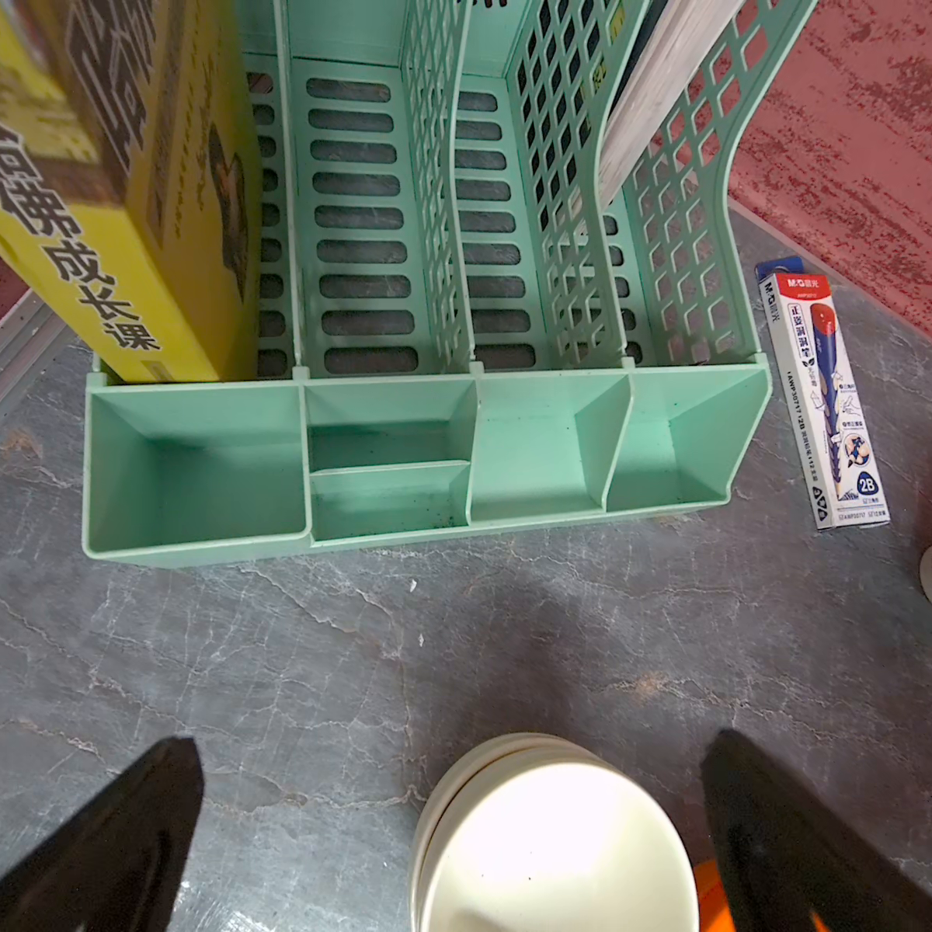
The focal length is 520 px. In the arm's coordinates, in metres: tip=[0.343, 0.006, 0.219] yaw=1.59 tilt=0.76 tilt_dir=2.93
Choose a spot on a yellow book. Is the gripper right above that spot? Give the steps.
Yellow book: at (68, 114)
Spot straight below the gripper: (370, 659)
Gap right in the picture ≈ -0.078 m
Gap up in the picture ≈ 0.114 m
Picture right, in the arm's axes = (cos(yaw), sin(yaw)) = (cos(1.59), sin(1.59)) = (-0.019, 1.000)
Picture up, in the arm's axes = (-sin(yaw), cos(yaw)) = (-1.000, -0.019)
Move = gap right × picture right + gap up × picture up = -0.078 × (-0.019, 1.000) + 0.114 × (-1.000, -0.019) = (-0.113, -0.080) m
New position = tip + move = (0.343, 0.006) + (-0.113, -0.080) = (0.230, -0.074) m
Length of the move = √((-0.113)² + (-0.080)²) = 0.138 m
Lined up (within 0.02 m)? 0.138 ≥ 0.02, so no
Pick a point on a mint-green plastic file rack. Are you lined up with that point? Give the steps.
Mint-green plastic file rack: at (529, 286)
Spot straight below the gripper: (370, 659)
Gap right in the picture ≈ 0.099 m
Gap up in the picture ≈ 0.227 m
Picture right, in the arm's axes = (cos(yaw), sin(yaw)) = (cos(1.59), sin(1.59)) = (-0.019, 1.000)
Picture up, in the arm's axes = (-sin(yaw), cos(yaw)) = (-1.000, -0.019)
Move = gap right × picture right + gap up × picture up = 0.099 × (-0.019, 1.000) + 0.227 × (-1.000, -0.019) = (-0.229, 0.095) m
New position = tip + move = (0.343, 0.006) + (-0.229, 0.095) = (0.114, 0.101) m
Length of the move = √((-0.229)² + 0.095²) = 0.248 m
Lined up (within 0.02 m)? 0.248 ≥ 0.02, so no
